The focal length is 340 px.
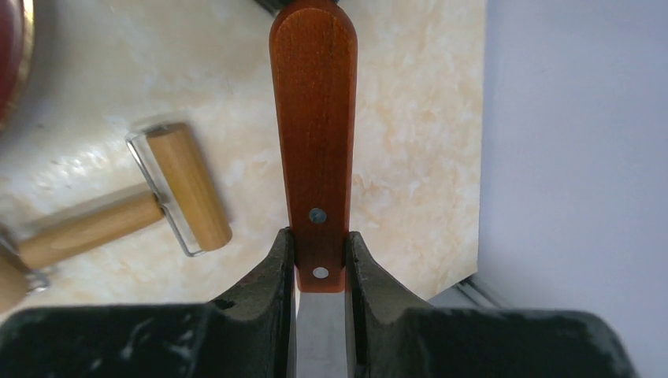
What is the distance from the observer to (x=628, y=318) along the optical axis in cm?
33.2

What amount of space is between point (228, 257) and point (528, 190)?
1.104 ft

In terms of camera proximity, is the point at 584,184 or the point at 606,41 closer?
the point at 606,41

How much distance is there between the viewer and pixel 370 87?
32.2 cm

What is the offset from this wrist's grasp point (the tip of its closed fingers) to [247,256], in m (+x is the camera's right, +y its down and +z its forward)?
(-0.081, 0.044, 0.187)

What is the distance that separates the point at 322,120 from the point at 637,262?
353mm

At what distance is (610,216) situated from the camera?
0.312m

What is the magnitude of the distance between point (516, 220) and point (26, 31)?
478 mm

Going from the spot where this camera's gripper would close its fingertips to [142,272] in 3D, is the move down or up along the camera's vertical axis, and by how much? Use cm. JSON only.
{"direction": "down", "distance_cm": 5.1}

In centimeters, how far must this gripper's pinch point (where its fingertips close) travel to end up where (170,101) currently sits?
18.1

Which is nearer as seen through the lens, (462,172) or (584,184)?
(584,184)

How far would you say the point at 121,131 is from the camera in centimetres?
24.8

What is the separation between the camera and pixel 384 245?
0.414m

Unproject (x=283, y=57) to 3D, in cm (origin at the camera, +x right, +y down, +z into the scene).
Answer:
(-1.4, -3.7, 9.5)

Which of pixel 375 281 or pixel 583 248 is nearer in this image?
pixel 375 281

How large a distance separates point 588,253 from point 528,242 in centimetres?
7.4

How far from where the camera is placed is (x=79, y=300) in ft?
0.928

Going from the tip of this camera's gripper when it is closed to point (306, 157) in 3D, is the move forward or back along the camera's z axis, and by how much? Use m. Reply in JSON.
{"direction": "back", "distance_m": 0.035}

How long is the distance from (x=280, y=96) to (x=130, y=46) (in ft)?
0.630

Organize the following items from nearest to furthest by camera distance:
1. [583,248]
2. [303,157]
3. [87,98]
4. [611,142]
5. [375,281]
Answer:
[375,281], [303,157], [87,98], [611,142], [583,248]

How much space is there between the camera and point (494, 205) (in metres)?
0.445

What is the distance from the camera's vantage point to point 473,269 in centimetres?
52.2

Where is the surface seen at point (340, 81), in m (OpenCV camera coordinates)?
(0.002, -0.032, 0.100)

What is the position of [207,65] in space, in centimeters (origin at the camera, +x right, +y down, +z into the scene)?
(-9.6, -9.5, 25.5)

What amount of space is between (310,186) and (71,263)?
0.258 meters

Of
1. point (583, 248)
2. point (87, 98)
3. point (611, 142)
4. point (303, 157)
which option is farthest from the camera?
point (583, 248)

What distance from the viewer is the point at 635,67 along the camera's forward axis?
0.255m
